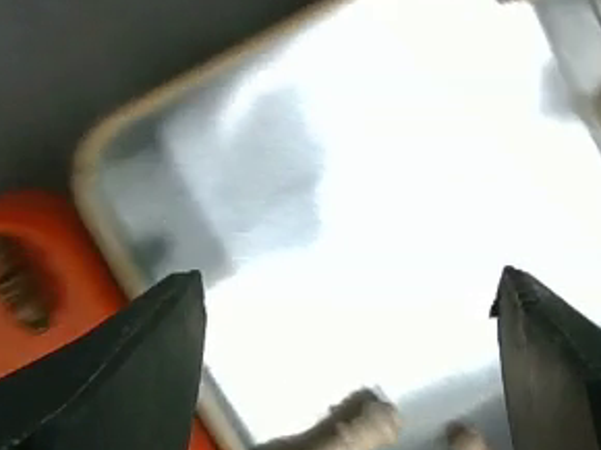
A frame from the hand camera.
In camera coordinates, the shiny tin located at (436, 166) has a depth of 279 mm.
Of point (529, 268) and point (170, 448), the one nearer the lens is point (170, 448).
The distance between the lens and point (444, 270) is 285 mm.
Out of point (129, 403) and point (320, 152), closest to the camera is point (129, 403).
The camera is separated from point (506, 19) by 276 mm.
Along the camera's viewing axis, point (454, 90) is 276 mm out.
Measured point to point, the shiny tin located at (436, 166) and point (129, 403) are 193 mm apart.
